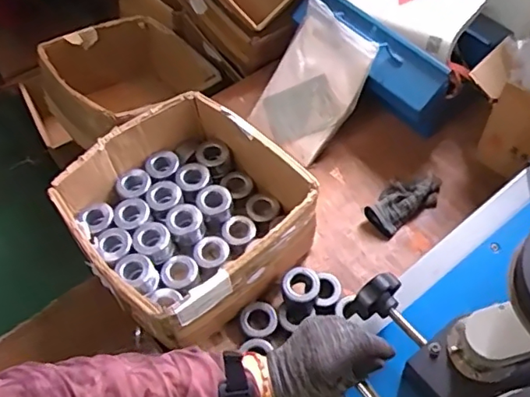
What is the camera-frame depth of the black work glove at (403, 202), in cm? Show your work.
Edge pixels: (371, 223), (437, 177)
Physical size parallel to the image plane ≈ 15.1 cm
Size in the image = √((437 - 371)² + (223 - 177)²) = 80 px
Focal length ≈ 530 px
Depth = focal length × physical size / size in the image = 530 × 15.1 / 80 = 100.0 cm
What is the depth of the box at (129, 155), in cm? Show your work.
Edge pixels: (118, 304), (290, 155)
Physical size parallel to the image plane ≈ 38.6 cm
Size in the image = √((290 - 118)² + (304 - 155)²) = 228 px
Depth = focal length × physical size / size in the image = 530 × 38.6 / 228 = 89.7 cm
